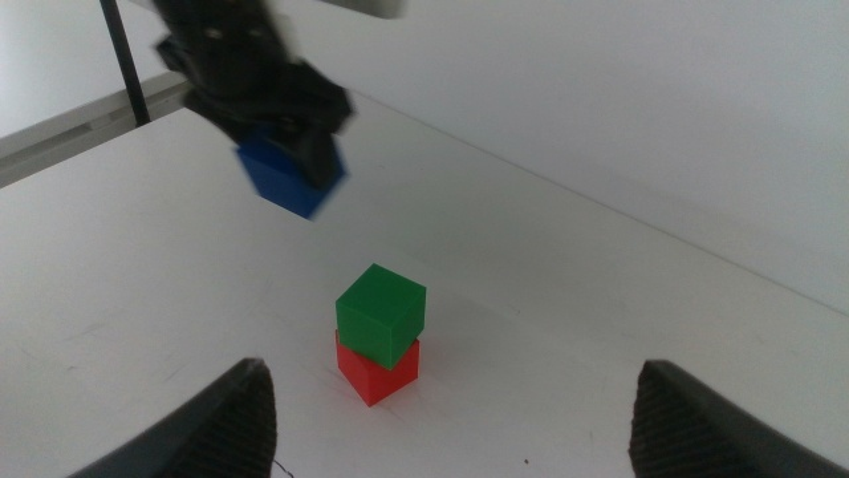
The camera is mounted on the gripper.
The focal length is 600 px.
### How should I move, left or right, to get my gripper in line with the green cube?
left

### If I'm looking through this camera, how far away is the green cube?
around 44.7 cm

